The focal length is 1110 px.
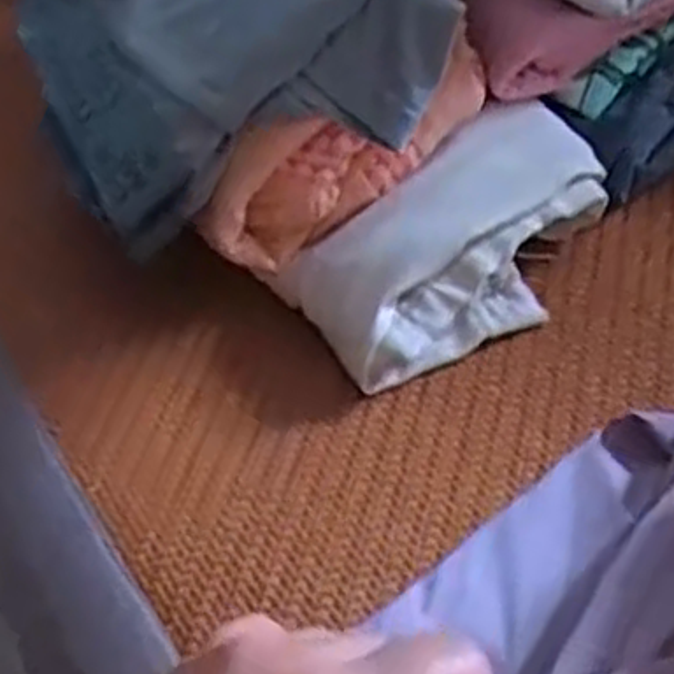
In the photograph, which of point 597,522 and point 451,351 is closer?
point 597,522

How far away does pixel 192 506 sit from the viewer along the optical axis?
0.369 meters

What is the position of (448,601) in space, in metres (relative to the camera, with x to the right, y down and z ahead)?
(0.033, 0.078, 0.334)

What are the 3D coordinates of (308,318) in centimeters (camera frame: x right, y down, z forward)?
(-1.1, -0.7, 41.2)

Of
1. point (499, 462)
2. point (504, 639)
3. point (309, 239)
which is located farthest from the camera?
point (309, 239)

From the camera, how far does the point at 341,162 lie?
1.312 ft

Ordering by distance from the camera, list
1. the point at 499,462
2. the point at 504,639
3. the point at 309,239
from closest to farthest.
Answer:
the point at 504,639 → the point at 499,462 → the point at 309,239

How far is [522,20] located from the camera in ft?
1.398

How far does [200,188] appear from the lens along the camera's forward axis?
1.287 feet

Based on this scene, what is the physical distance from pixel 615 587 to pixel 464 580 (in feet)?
0.144

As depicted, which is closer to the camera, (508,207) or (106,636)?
(106,636)

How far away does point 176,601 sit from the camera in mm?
345

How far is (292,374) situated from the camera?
406 millimetres

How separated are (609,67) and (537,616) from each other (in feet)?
0.769

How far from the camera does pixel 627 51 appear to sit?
1.498ft

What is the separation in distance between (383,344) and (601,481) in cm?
8.4

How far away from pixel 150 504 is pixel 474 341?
5.15 inches

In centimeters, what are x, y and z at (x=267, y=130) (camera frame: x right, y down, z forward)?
(-2.4, -7.2, 38.5)

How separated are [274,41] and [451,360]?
0.130 metres

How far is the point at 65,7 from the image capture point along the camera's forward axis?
1.432ft

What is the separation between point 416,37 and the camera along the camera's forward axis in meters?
0.363

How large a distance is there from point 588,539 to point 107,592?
0.151 meters

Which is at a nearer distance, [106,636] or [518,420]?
[106,636]
